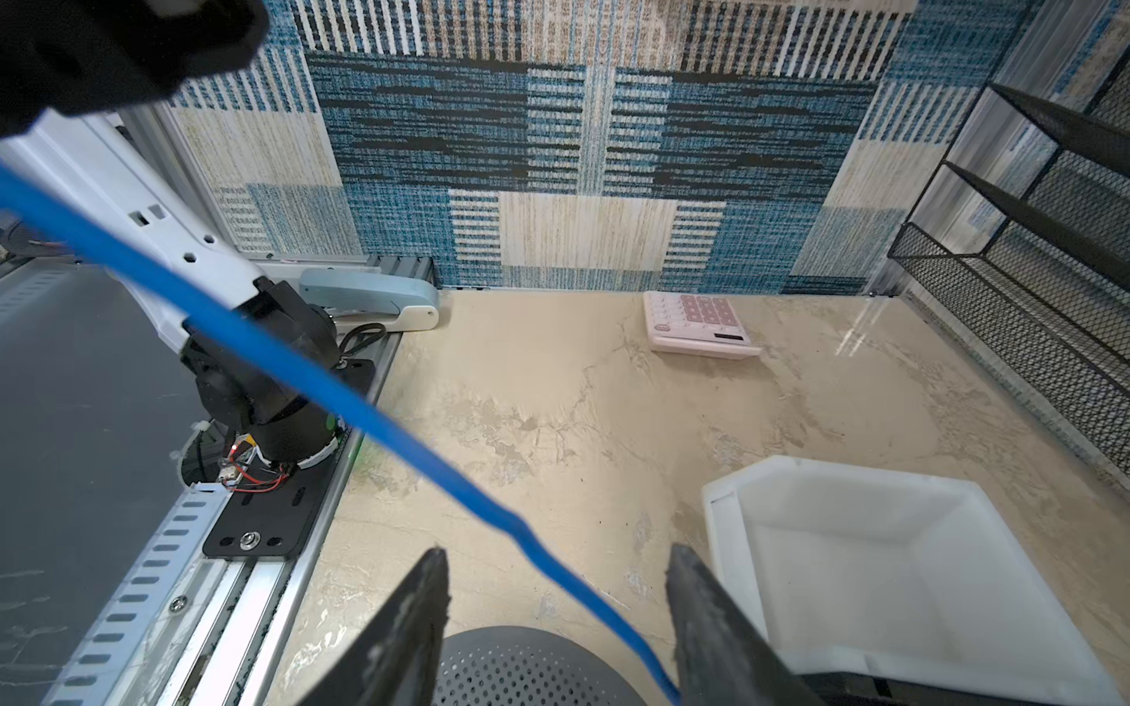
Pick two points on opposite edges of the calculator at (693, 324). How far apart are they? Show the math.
Actual size ~ 12.0 cm
Edges: (645, 320), (744, 330)
Size in the image = sqrt((744 - 645)**2 + (330 - 320)**2) = 100 px
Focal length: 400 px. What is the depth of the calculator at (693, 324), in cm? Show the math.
Depth = focal length * actual size / size in the image = 400 * 12.0 / 100 = 48.0 cm
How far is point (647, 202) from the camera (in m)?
0.566
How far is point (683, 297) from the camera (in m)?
0.545
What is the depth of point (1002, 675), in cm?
20.6
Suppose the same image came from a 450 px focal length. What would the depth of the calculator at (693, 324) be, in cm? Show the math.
Depth = focal length * actual size / size in the image = 450 * 12.0 / 100 = 54.0 cm
